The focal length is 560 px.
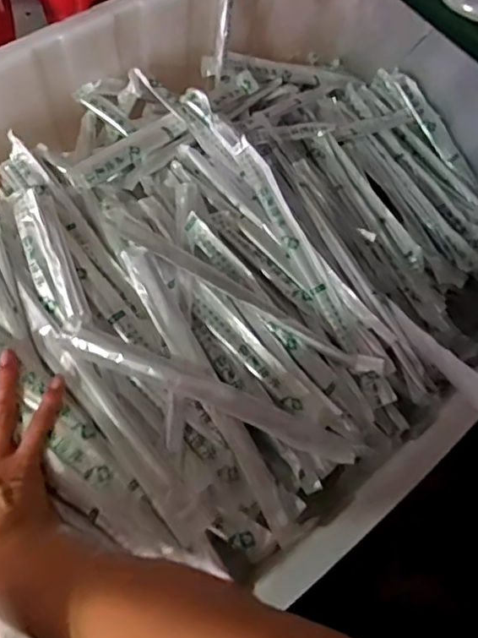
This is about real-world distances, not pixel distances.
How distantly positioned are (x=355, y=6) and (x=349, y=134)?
0.174m

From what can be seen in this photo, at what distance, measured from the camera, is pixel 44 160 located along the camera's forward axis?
52.6 centimetres

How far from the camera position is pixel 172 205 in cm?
55.1

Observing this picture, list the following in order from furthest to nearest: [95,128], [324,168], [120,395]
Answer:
[324,168], [95,128], [120,395]

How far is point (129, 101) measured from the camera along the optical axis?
60.3cm

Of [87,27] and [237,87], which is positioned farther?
[237,87]

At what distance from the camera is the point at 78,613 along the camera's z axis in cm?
31.4

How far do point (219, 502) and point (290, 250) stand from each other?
235 millimetres

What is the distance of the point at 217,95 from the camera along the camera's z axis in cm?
63.7

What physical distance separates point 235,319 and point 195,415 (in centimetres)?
9.1

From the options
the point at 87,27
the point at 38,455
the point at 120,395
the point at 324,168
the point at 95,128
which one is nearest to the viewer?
the point at 38,455

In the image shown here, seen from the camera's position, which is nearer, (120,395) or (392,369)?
(120,395)

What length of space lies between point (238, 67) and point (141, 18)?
16.9 centimetres

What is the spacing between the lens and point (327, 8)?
27.47 inches

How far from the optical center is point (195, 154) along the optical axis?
0.577 meters

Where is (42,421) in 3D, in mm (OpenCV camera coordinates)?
(-148, 72, 429)

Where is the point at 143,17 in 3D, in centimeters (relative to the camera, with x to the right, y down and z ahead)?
(-10.1, -31.8, 53.6)

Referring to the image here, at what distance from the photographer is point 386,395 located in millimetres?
533

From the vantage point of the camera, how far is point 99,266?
0.504 meters

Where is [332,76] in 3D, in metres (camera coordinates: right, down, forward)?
(0.133, -0.348, 0.762)

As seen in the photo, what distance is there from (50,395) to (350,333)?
0.898 feet

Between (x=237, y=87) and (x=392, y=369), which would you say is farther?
(x=237, y=87)

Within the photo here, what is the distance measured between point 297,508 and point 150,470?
0.124 metres
